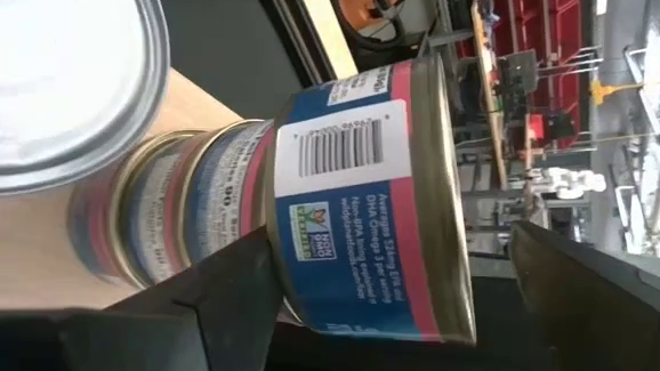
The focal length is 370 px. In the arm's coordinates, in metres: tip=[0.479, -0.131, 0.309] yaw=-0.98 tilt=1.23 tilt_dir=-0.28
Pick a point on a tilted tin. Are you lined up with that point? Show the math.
Tilted tin: at (365, 194)
Spot straight below the gripper: (92, 252)
Error right in the image ≈ -0.028 m, after correcting for the viewing angle (in raw pixels, the point is right of the landing spot)
Error up in the image ≈ 0.007 m
Image right, in the arm's axes = (cos(yaw), sin(yaw)) = (cos(-0.98), sin(-0.98)) = (0.557, -0.830)
Image up, in the arm's axes = (-sin(yaw), cos(yaw)) = (0.830, 0.557)
Move = error right × image right + error up × image up = -0.028 × (0.557, -0.830) + 0.007 × (0.830, 0.557) = (-0.010, 0.027) m
Goal = tip + move = (0.479, -0.131) + (-0.010, 0.027) = (0.469, -0.104) m
Distance to move = √((-0.010)² + 0.027²) = 0.029 m
Lined up (within 0.02 m)? 0.029 ≥ 0.02, so no
